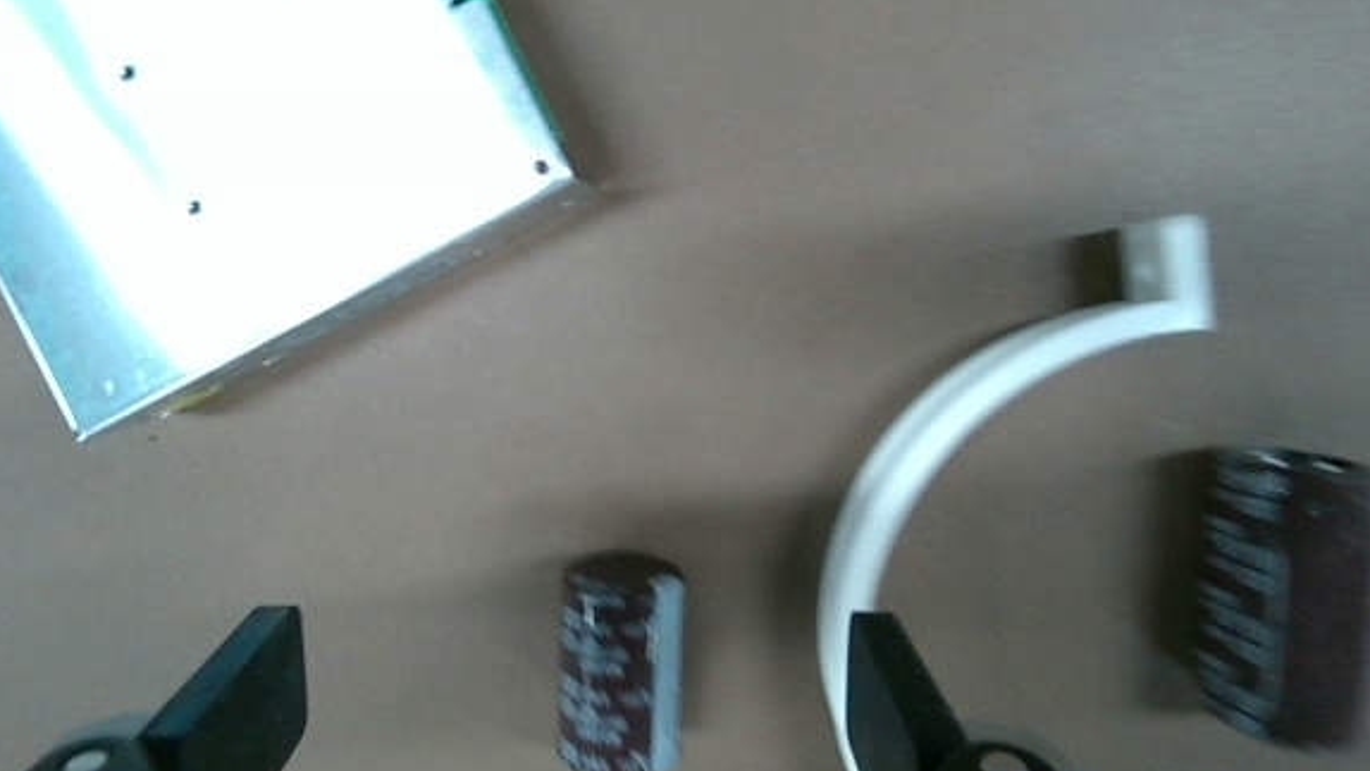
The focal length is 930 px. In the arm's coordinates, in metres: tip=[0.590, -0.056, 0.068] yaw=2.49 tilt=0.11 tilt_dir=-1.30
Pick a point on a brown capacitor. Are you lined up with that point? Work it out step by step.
Brown capacitor: at (1285, 574)
Spot straight below the gripper: (610, 567)
Error right in the image ≈ 0.149 m
Error up in the image ≈ 0.001 m
Image right, in the arm's axes = (cos(yaw), sin(yaw)) = (cos(2.49), sin(2.49)) = (-0.795, 0.606)
Image up, in the arm's axes = (-sin(yaw), cos(yaw)) = (-0.606, -0.795)
Move = error right × image right + error up × image up = 0.149 × (-0.795, 0.606) + 0.001 × (-0.606, -0.795) = (-0.119, 0.089) m
Target = tip + move = (0.590, -0.056) + (-0.119, 0.089) = (0.471, 0.033) m
Length of the move = √((-0.119)² + 0.089²) = 0.149 m
Lined up (within 0.02 m)? 0.149 ≥ 0.02, so no
